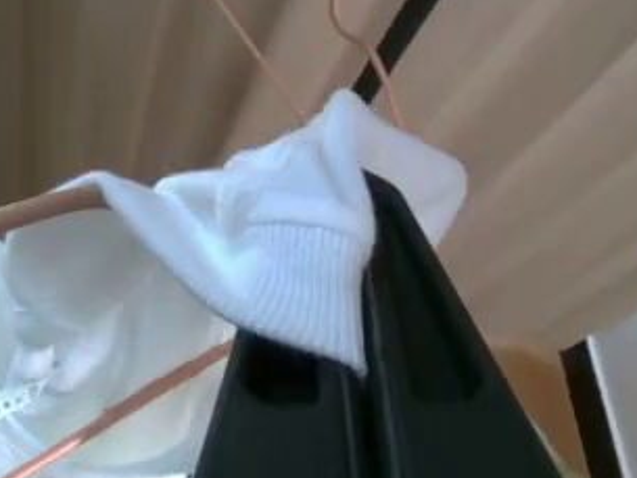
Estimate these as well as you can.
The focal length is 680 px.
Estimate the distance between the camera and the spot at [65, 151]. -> 0.638 meters
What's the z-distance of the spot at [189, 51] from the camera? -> 0.531 meters
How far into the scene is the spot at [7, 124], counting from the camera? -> 0.590 meters
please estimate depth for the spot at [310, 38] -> 0.520 meters
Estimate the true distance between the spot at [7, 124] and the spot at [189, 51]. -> 0.191 meters
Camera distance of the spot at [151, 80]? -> 0.557 meters
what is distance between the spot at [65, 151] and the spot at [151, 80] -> 0.140 meters
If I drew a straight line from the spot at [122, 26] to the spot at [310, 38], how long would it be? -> 0.145 meters
